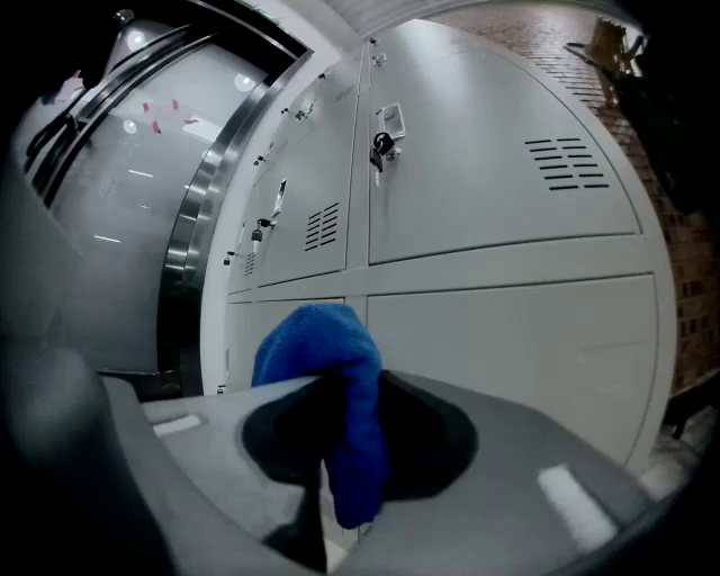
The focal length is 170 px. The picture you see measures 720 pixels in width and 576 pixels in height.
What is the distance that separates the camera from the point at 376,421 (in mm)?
90

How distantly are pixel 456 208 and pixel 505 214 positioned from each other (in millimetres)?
43

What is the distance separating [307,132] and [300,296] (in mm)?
495

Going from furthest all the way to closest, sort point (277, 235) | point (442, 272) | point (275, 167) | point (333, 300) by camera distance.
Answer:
point (275, 167), point (277, 235), point (333, 300), point (442, 272)

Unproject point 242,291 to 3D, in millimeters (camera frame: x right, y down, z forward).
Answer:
(-334, 15, 420)

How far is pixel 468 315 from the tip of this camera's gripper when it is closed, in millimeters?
94

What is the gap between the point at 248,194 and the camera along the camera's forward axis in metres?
0.63

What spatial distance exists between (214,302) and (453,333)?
73.0 cm

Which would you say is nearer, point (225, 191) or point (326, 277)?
point (326, 277)

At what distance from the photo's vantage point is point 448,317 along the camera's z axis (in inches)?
4.92

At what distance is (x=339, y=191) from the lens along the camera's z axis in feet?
0.76

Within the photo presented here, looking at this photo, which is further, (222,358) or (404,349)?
(222,358)

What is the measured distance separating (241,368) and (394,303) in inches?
17.86

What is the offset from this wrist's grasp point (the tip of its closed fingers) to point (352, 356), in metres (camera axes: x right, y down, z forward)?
(0.002, -0.014, -0.016)

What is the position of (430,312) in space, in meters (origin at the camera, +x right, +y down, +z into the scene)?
(0.057, 0.021, 0.134)

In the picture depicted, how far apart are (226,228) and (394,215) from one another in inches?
28.55

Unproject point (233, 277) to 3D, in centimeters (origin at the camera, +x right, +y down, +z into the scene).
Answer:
(-45.0, -3.3, 51.5)

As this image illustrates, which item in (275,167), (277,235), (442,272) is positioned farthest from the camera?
(275,167)

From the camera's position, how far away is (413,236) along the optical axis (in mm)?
154

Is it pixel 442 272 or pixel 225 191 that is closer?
pixel 442 272

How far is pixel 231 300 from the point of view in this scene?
1.605ft

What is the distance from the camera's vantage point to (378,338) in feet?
0.52

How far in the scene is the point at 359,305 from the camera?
0.18m

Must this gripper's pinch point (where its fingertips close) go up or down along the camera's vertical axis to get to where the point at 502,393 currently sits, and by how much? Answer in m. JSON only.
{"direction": "down", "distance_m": 0.025}

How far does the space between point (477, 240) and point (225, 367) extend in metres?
0.73

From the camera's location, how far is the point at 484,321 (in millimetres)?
109

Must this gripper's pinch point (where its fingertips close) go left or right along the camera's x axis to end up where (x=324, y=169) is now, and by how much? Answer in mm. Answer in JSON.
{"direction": "left", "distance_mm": 61}
